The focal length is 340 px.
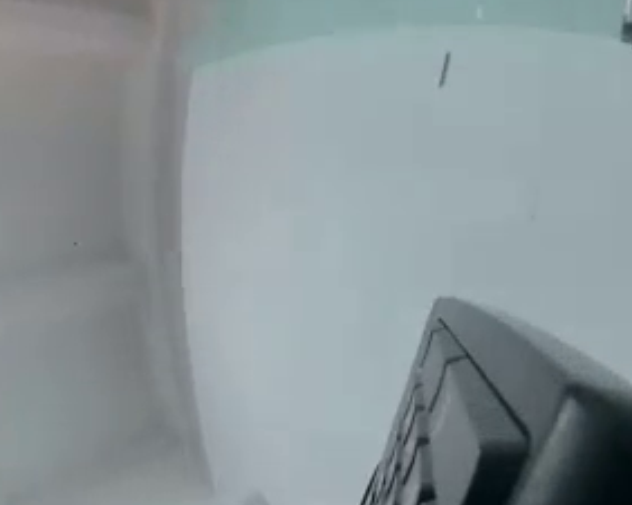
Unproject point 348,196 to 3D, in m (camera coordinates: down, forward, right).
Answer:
(-0.149, 0.924, 0.083)

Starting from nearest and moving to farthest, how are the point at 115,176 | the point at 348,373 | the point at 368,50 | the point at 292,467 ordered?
the point at 368,50 → the point at 348,373 → the point at 292,467 → the point at 115,176

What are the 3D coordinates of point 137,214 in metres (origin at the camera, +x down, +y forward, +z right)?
(-0.264, 2.100, -1.076)

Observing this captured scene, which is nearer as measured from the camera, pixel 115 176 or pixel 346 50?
pixel 346 50

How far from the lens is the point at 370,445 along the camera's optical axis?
3.137ft

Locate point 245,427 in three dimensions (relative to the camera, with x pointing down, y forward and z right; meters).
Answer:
(0.780, 1.450, -0.360)

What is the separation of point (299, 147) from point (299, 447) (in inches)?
42.15

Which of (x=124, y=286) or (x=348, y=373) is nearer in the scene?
(x=348, y=373)

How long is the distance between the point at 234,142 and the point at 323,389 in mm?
886

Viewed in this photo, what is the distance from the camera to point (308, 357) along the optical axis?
42.97 inches

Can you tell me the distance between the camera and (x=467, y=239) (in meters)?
0.72

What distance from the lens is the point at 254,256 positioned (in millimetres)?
1209

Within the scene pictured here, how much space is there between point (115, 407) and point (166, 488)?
0.70 m

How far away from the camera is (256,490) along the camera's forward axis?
1532 mm

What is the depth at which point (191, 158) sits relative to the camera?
1.41 metres

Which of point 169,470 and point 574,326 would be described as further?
point 169,470

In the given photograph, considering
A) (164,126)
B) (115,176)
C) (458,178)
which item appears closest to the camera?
(458,178)

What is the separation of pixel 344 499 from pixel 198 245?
1.18 m

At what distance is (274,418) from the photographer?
1.27m

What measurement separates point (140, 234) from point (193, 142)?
98.1 centimetres

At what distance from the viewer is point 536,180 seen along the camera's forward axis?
23.76 inches

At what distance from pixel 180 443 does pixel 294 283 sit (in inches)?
81.17

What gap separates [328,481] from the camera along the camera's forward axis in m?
1.12
